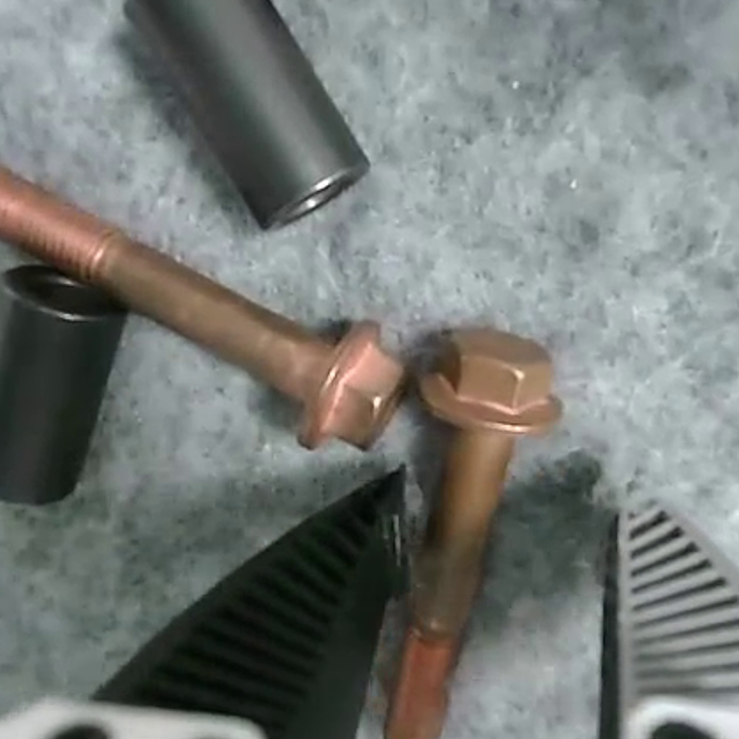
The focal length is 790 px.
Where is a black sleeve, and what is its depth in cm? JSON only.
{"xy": [44, 388], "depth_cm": 11.8}
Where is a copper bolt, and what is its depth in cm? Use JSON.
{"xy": [462, 529], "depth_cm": 12.2}
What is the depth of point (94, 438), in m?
0.134
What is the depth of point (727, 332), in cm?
11.7
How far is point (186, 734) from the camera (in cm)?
7.4
